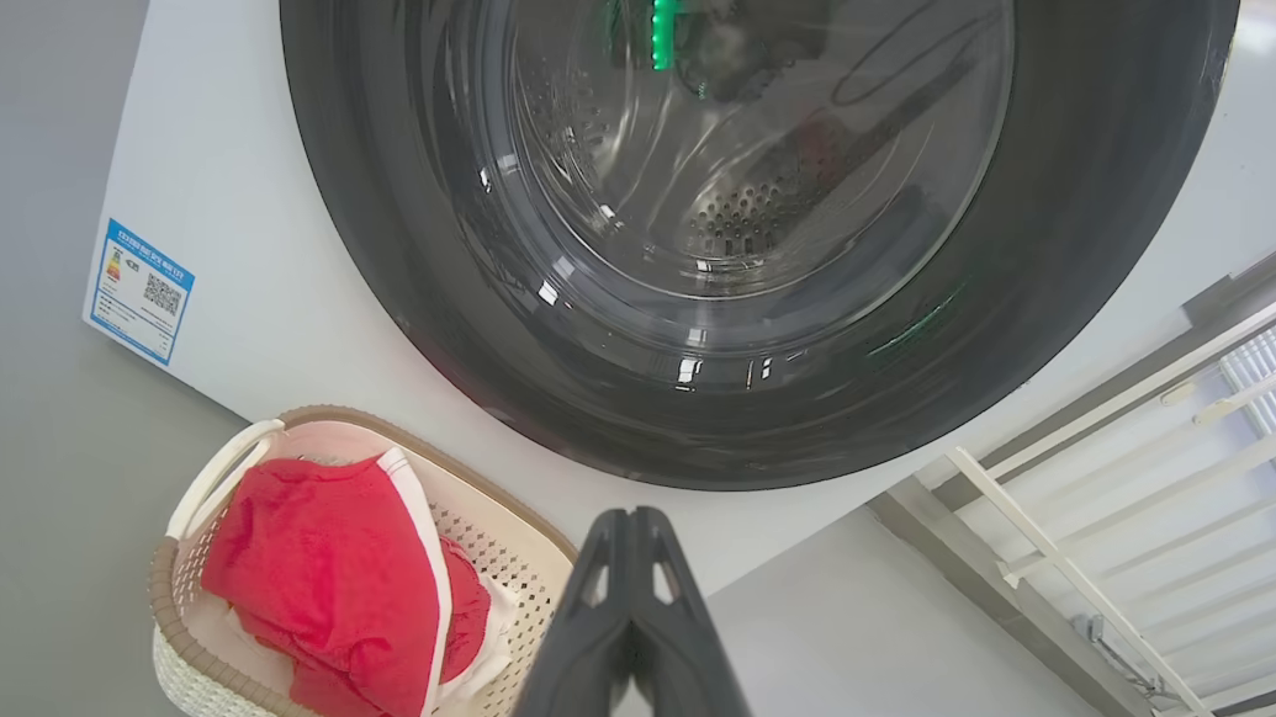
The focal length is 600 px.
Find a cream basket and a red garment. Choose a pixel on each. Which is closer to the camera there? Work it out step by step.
Cream basket: pixel (237, 704), depth: about 31.8 cm
Red garment: pixel (318, 566), depth: about 39.6 cm
Depths: 31.8 < 39.6
Answer: cream basket
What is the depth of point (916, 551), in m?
1.595
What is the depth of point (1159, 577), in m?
1.614
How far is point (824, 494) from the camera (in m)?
0.507
